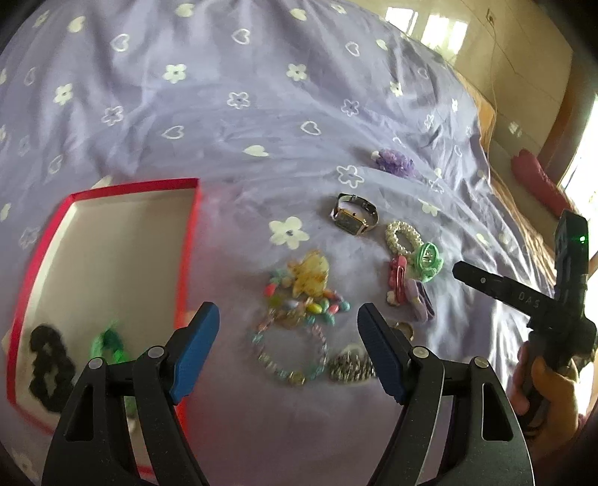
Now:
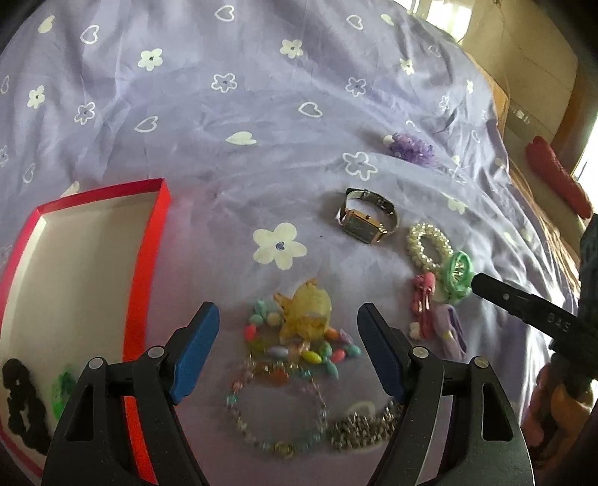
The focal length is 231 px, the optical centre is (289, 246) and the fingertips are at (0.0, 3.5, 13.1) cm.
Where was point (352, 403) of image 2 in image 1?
[346, 344]
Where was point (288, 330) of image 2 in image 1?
[297, 289]
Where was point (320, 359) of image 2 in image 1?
[321, 311]
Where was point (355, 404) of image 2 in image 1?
[348, 346]
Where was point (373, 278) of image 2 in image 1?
[358, 258]
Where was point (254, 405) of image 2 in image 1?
[274, 342]
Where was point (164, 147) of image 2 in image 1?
[191, 153]
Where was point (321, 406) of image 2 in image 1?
[323, 344]
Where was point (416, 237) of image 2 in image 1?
[392, 231]
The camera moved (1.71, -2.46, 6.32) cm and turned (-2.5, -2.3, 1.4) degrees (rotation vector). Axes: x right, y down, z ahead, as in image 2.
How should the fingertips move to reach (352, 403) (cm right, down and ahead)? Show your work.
In image 1: (346, 344)
Lens distortion: too large to triangulate
Estimated depth ≈ 11.8 cm
Right of the camera ≈ 4.0 cm
Down from the camera ≈ 10.0 cm
From the fingertips = (right, down, depth) - fingertips = (4.0, 10.0, 11.8) - (0.0, 3.5, 13.1) = (4.0, 6.5, -1.3) cm
Between the fingers? no
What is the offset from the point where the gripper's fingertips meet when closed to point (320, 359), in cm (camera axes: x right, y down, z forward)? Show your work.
In image 1: (321, 311)
Lens distortion: too large to triangulate
Estimated depth ≈ 13.1 cm
Right of the camera ≈ 2.0 cm
Down from the camera ≈ 7.1 cm
From the fingertips = (right, down, depth) - fingertips = (2.0, 7.1, 13.1) - (0.0, 3.5, 13.1) = (2.0, 3.6, 0.0) cm
Between the fingers? no
